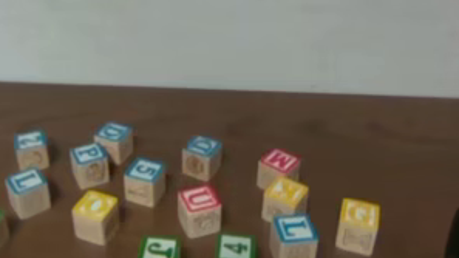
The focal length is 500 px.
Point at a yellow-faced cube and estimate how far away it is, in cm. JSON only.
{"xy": [360, 212], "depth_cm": 41.8}
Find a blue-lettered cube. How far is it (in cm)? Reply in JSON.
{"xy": [27, 183], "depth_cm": 45.4}
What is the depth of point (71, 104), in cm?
63.3
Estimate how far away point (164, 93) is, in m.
0.655
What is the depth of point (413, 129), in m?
0.580
